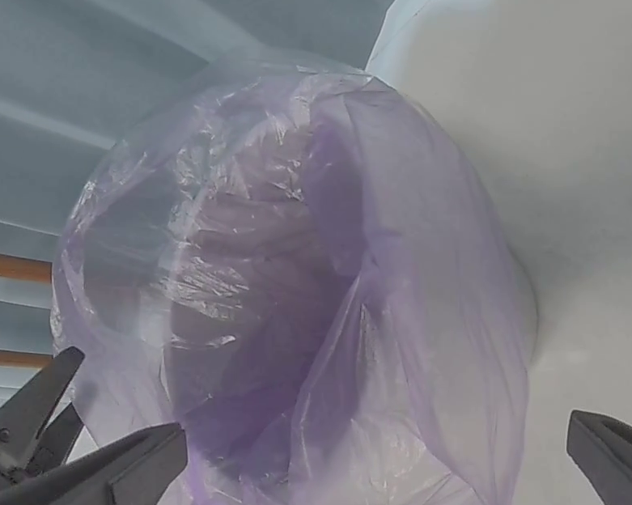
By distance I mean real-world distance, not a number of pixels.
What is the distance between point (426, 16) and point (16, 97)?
514 mm

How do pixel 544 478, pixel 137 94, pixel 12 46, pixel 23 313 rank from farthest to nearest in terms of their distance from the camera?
pixel 23 313, pixel 137 94, pixel 12 46, pixel 544 478

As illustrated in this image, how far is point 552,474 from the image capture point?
29.0 centimetres

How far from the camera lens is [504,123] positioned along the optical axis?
391mm

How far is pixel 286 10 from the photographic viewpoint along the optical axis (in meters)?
0.425

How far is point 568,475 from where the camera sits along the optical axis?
280 mm

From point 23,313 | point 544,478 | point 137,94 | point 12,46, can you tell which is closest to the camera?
point 544,478

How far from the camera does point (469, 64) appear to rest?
43.8cm

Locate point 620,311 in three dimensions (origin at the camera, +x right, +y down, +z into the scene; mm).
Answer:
(239, 50, 277)

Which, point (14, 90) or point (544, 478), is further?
point (14, 90)

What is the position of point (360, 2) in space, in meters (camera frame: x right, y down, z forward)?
(0.049, -0.320, 0.479)

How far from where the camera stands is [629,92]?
0.294 metres

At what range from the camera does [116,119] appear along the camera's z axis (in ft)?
1.545

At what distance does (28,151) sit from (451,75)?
1.820 ft

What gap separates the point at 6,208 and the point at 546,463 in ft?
2.182

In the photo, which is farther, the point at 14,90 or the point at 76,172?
the point at 76,172

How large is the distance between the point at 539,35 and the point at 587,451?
0.445 metres

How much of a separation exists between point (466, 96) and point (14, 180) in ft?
1.894

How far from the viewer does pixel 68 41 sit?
16.14 inches

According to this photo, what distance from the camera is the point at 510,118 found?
15.28 inches

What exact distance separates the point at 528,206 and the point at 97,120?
0.481 meters

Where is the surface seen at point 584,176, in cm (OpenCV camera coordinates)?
(23.7, -6.6, 31.9)
